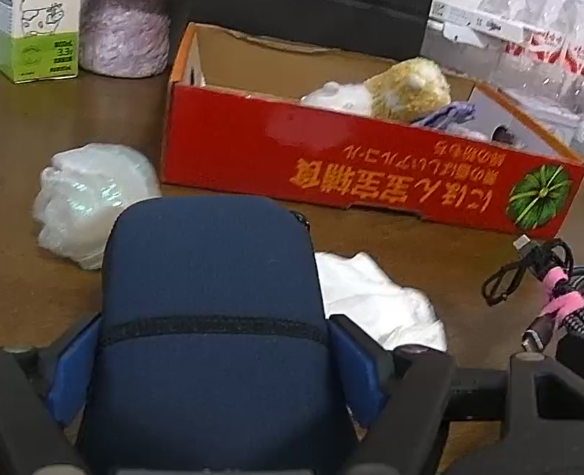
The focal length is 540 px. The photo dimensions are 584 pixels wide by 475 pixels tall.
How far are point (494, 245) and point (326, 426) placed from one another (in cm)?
30.1

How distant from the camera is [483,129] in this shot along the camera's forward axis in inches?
20.98

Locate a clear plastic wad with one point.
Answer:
[92, 201]

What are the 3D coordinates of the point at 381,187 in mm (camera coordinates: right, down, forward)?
(62, -33, 365)

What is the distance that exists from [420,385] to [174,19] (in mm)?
533

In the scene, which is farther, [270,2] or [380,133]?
[270,2]

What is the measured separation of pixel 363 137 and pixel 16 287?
0.227 metres

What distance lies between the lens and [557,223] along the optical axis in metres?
0.402

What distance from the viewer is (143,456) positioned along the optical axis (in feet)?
0.343

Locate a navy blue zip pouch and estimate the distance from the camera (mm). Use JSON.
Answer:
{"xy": [212, 287], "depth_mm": 133}

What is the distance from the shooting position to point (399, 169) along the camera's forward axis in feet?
1.175

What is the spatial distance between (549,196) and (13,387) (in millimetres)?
398

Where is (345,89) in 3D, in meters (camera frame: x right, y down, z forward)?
(0.049, -0.128, 0.454)

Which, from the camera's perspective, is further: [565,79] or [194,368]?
[565,79]

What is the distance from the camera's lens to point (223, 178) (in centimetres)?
34.9

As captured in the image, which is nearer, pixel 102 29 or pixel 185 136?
pixel 185 136

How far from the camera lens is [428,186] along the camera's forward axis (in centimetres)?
36.8

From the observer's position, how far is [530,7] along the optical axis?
62.3 cm

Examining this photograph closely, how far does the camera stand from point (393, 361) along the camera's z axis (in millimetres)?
111
